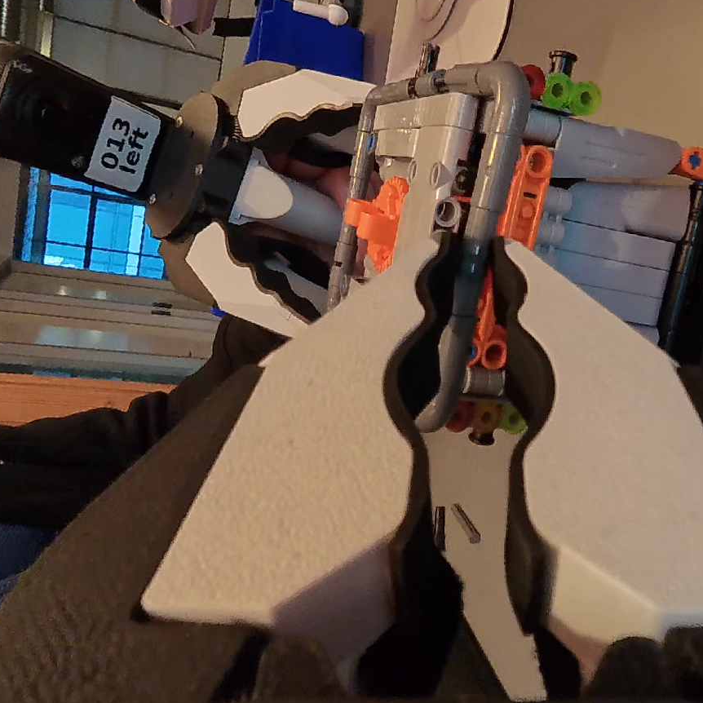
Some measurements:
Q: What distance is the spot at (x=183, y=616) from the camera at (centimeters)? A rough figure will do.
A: The camera is 7 cm from the spot at (x=183, y=616).
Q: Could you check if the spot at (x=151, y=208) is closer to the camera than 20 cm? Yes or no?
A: No
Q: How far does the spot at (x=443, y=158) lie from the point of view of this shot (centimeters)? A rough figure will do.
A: About 15 cm from the camera.
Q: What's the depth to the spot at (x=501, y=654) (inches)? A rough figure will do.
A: Estimated at 12 in.
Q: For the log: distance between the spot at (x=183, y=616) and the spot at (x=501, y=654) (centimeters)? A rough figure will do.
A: Straight line: 28 cm.
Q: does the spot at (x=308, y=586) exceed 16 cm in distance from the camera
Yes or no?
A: No
